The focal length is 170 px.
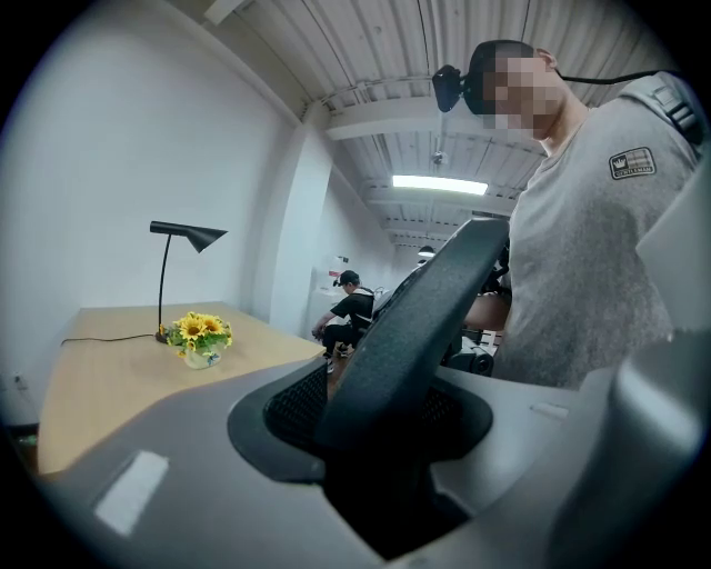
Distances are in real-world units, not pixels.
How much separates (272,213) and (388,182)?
248.7cm

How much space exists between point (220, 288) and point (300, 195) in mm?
1073

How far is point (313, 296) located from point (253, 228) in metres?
1.010

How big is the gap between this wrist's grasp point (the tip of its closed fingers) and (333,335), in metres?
1.593

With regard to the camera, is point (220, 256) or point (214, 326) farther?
point (220, 256)

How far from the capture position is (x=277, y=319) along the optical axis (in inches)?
55.56

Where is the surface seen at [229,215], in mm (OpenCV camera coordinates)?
(-989, -520, 1064)

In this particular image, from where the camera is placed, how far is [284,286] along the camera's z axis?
1.457 metres

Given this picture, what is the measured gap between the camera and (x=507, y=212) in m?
2.351

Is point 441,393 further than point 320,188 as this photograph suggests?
No

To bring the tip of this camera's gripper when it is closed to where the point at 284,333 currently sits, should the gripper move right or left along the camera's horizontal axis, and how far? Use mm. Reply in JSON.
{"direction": "left", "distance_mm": 389}

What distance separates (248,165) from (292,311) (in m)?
1.398

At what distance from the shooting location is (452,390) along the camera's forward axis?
6.7 cm

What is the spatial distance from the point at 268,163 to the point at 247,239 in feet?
2.406

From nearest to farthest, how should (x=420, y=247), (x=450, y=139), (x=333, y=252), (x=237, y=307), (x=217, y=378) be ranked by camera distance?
1. (x=217, y=378)
2. (x=237, y=307)
3. (x=450, y=139)
4. (x=333, y=252)
5. (x=420, y=247)

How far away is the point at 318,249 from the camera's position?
229.0cm

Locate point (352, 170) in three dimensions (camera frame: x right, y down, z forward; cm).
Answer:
(-6.9, -189.5, 253.6)

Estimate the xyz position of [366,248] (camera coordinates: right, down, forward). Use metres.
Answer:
(0.224, -0.810, 3.981)

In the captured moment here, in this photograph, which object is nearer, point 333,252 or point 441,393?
point 441,393

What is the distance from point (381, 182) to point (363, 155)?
2.728 ft

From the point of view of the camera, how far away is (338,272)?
209.7 cm

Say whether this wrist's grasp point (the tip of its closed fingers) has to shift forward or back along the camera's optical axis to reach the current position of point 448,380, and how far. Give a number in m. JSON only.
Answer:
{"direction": "back", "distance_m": 0.038}

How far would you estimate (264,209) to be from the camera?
1353 millimetres

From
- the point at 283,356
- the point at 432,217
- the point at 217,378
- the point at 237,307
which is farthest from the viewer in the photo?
the point at 432,217

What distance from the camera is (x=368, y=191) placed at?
3.299 metres

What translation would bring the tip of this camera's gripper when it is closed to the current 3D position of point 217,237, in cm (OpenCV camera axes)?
(-54.3, -22.5, 41.1)

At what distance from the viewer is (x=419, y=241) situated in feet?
15.782
